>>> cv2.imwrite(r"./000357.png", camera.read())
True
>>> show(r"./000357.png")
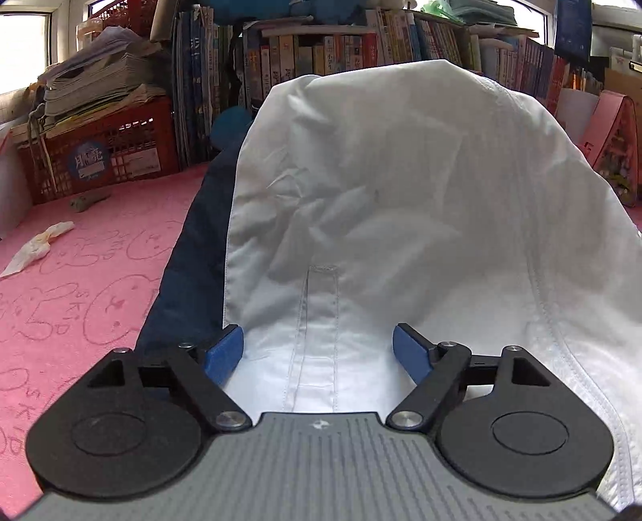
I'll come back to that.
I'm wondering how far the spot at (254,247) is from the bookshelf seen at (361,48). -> roughly 46.4 cm
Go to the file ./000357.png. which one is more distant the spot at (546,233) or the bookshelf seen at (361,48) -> the bookshelf seen at (361,48)
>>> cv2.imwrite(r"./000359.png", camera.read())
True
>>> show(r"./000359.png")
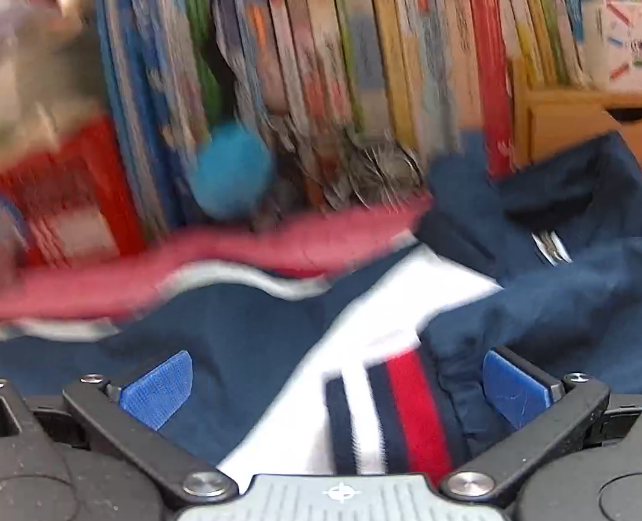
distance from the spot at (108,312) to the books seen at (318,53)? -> roughly 28.6 cm
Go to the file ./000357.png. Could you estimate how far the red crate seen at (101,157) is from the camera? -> roughly 40.5 cm
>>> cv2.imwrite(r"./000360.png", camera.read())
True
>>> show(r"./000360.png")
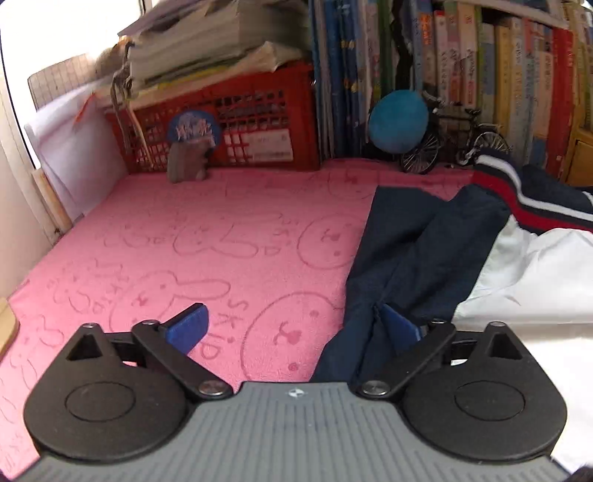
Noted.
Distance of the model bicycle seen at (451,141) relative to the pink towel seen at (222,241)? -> roughly 30.6 cm
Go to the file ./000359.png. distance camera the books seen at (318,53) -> roughly 37.6 cm
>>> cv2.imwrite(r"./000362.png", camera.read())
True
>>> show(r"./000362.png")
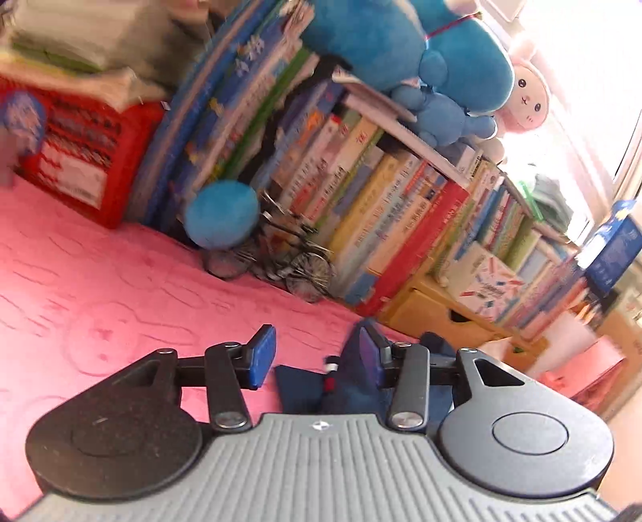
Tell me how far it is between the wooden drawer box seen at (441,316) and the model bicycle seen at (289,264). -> roughly 25.4 cm
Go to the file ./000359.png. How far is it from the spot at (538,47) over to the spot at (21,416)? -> roughly 49.6 cm
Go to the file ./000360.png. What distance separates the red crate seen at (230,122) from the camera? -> roughly 34.7 cm
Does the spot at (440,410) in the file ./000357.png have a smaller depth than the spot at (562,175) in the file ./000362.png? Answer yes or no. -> yes
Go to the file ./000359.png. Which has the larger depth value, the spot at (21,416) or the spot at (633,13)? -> the spot at (633,13)
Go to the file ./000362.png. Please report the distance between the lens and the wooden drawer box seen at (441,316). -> roughly 43.7 cm
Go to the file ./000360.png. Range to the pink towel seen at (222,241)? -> roughly 25.3 cm
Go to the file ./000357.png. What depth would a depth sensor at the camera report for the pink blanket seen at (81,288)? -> roughly 19.8 cm
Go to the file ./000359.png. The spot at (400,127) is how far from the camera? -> roughly 41.5 cm
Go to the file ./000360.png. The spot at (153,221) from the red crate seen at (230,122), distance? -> roughly 16.6 cm
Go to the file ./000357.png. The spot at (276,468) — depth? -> roughly 4.5 cm
